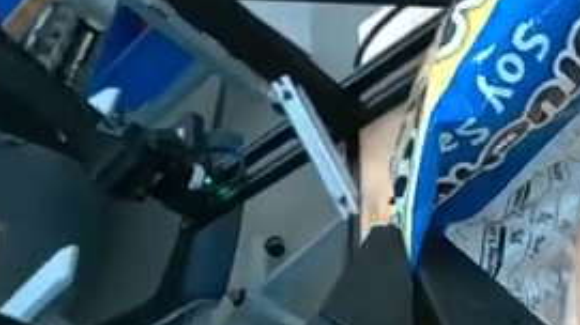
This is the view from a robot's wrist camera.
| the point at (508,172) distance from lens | 107mm |
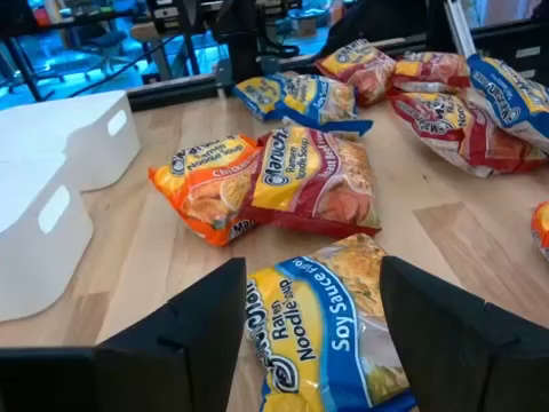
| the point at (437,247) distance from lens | 290mm |
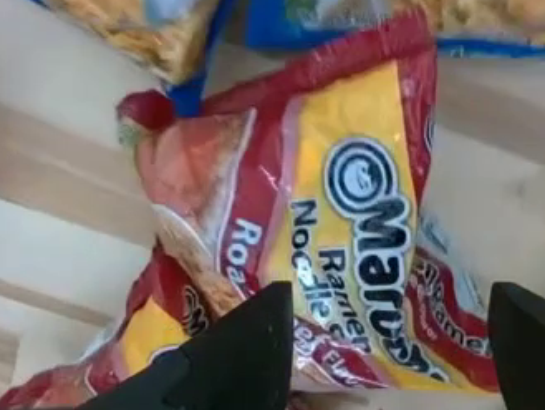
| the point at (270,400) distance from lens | 91mm |
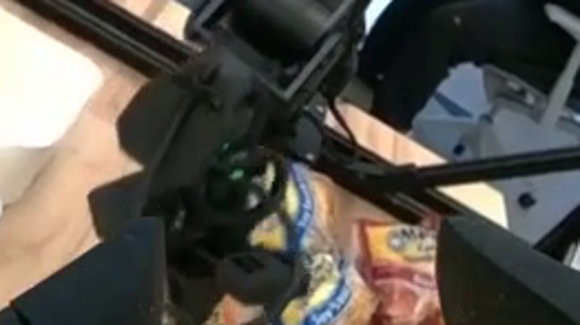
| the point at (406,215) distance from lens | 857mm |
